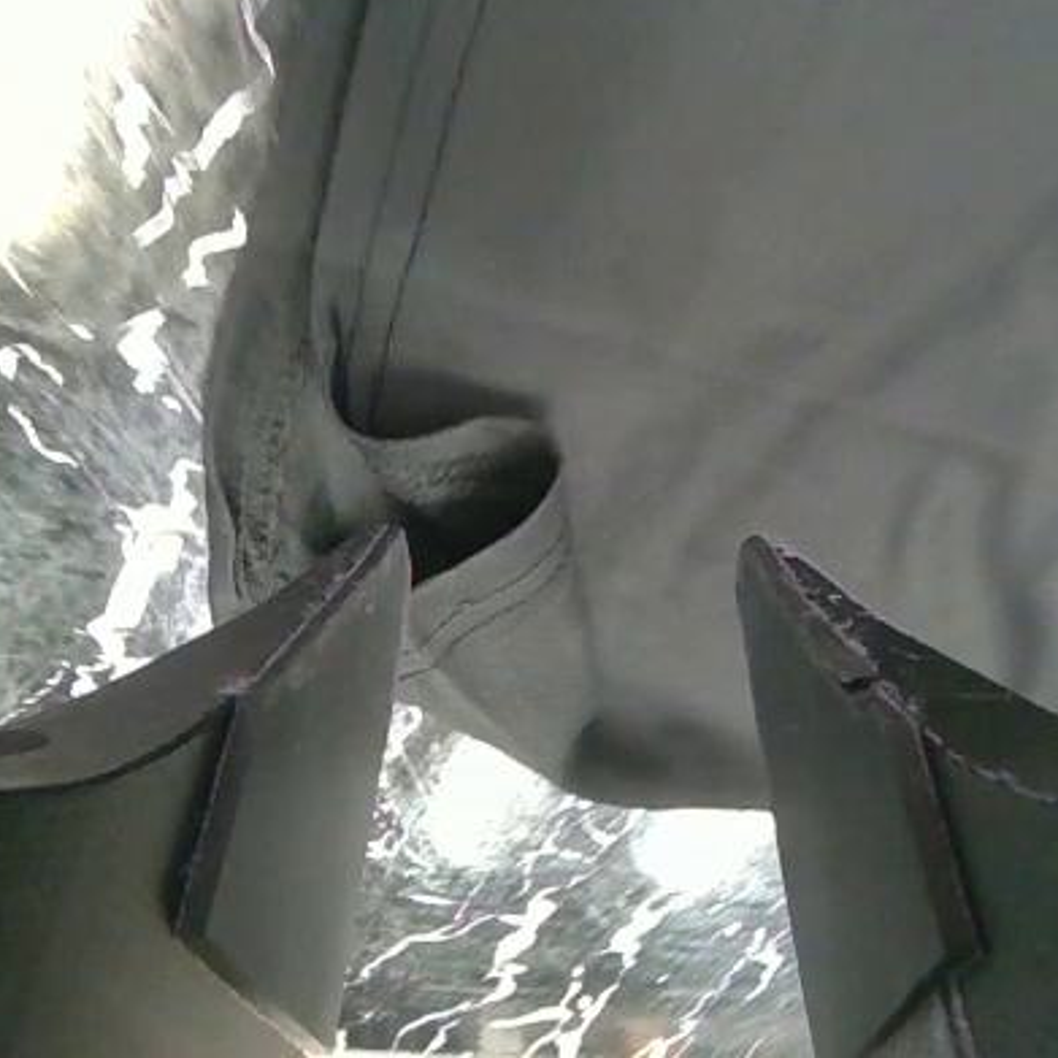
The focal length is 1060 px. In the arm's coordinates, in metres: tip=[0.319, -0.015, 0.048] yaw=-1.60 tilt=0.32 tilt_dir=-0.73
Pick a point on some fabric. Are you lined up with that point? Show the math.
Fabric: at (897, 166)
Where the gripper would land: (526, 396)
Gap right in the image ≈ 0.061 m
Gap up in the image ≈ 0.038 m
Image right, in the arm's axes = (cos(yaw), sin(yaw)) = (cos(-1.60), sin(-1.60)) = (-0.029, -1.000)
Image up, in the arm's axes = (-sin(yaw), cos(yaw)) = (1.000, -0.029)
Move = gap right × image right + gap up × image up = 0.061 × (-0.029, -1.000) + 0.038 × (1.000, -0.029) = (0.036, -0.062) m
New position = tip + move = (0.319, -0.015) + (0.036, -0.062) = (0.355, -0.077) m
Distance to move = √(0.036² + (-0.062)²) = 0.072 m
Lined up (within 0.02 m)? 0.072 ≥ 0.02, so no
